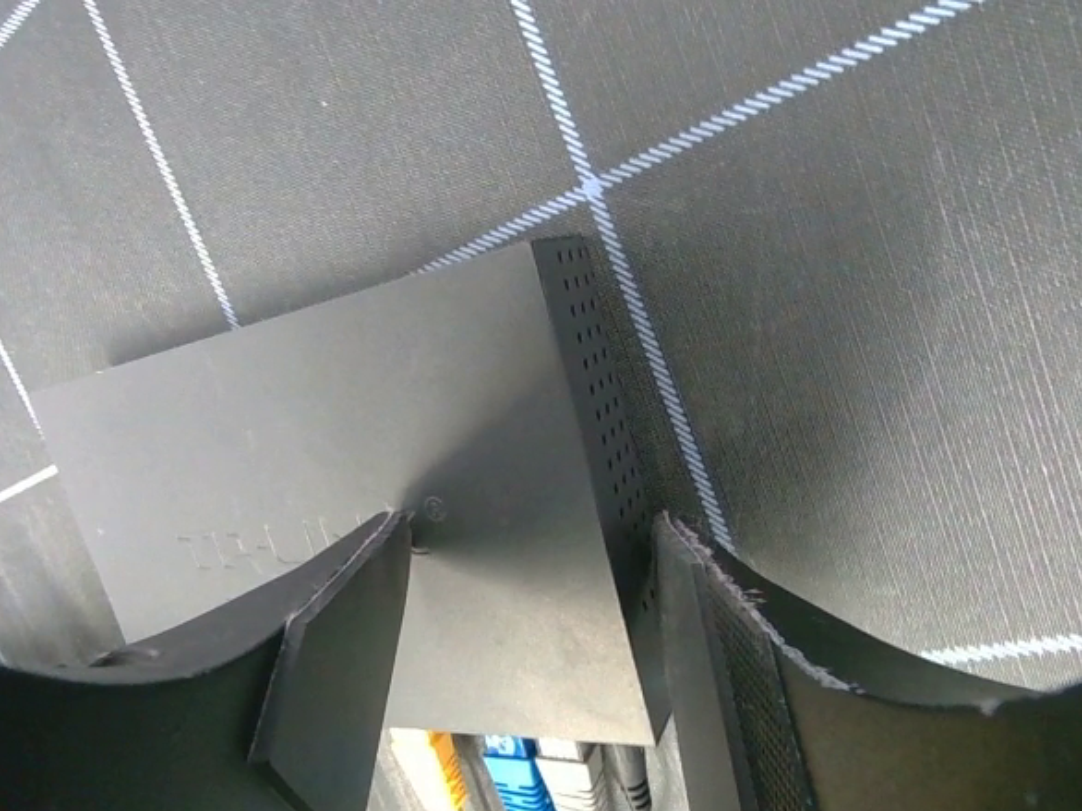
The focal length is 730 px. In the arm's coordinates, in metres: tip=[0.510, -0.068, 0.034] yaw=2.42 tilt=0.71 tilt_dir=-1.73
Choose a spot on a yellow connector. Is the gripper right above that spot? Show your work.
Yellow connector: pixel (425, 752)
Going straight down, the gripper lands at: (528, 529)
Gap right in the image ~ -0.033 m
Gap up in the image ~ -0.073 m
Image right, in the arm's axes = (cos(yaw), sin(yaw)) = (cos(2.42), sin(2.42)) = (-0.751, 0.661)
Image up, in the arm's axes = (-sin(yaw), cos(yaw)) = (-0.661, -0.751)
Move = gap right * image right + gap up * image up = -0.033 * (-0.751, 0.661) + (-0.073) * (-0.661, -0.751) = (0.073, 0.033) m
Target = tip + move = (0.510, -0.068) + (0.073, 0.033) = (0.583, -0.035) m
Distance to move = sqrt(0.073**2 + 0.033**2) = 0.080 m
Lined up (within 0.02 m)? 0.080 >= 0.02, so no
